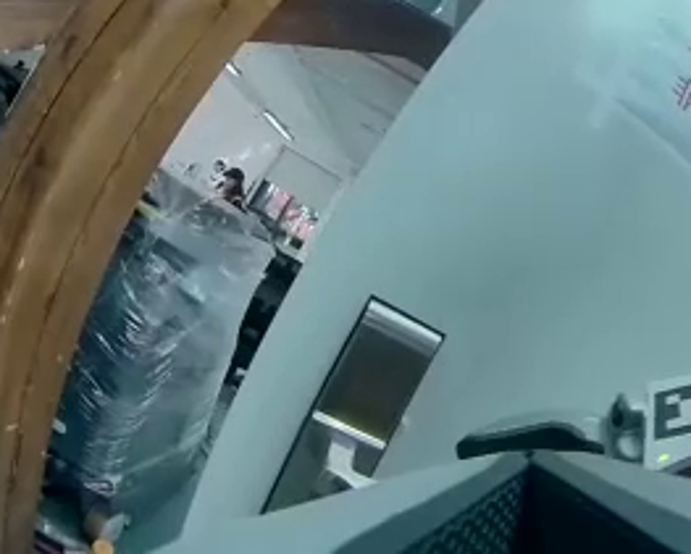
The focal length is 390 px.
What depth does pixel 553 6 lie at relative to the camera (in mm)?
308

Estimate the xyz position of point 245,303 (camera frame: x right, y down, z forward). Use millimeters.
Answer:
(-317, 82, 1339)

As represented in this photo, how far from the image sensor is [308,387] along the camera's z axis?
32.7 cm

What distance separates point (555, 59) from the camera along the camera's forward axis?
309 millimetres

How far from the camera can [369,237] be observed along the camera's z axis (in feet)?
1.079

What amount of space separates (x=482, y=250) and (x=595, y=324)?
13.0cm

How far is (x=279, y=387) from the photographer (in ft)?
1.083

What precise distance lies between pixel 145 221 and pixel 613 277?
0.969 meters

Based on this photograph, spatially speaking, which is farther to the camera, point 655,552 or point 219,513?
point 219,513

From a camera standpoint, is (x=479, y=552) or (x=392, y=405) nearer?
(x=479, y=552)

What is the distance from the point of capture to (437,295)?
0.324 m

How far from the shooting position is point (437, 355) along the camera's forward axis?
1.061ft

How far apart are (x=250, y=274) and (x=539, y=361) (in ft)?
3.562

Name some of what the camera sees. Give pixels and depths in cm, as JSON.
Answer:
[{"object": "lock plate", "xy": [353, 403], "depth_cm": 32.2}]

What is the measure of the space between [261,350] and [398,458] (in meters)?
0.142

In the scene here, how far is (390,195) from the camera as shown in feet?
1.074

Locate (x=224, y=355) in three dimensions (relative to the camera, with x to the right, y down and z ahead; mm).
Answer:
(-385, 243, 1322)

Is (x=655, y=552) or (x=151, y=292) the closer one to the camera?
(x=655, y=552)
